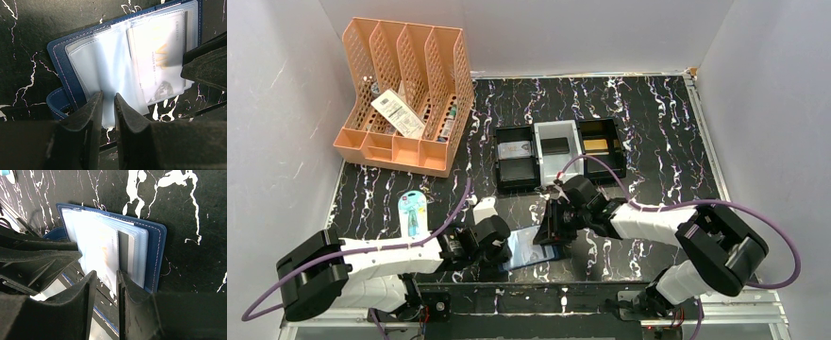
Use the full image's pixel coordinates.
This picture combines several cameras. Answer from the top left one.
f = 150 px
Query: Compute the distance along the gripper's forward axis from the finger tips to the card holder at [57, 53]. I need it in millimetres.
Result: 11 millimetres.
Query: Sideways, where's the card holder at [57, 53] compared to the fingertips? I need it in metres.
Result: 0.040 metres left.
